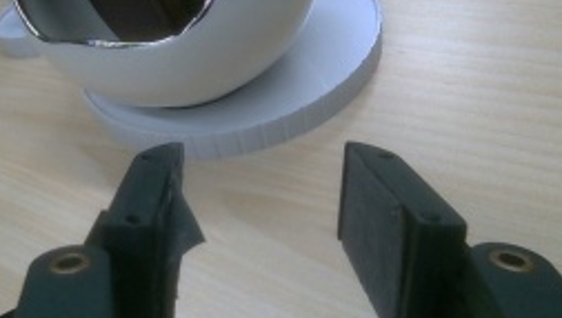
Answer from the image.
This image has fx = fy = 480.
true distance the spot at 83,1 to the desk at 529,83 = 21 centimetres
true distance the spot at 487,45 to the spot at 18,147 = 25 centimetres
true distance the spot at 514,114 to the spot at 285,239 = 11 centimetres
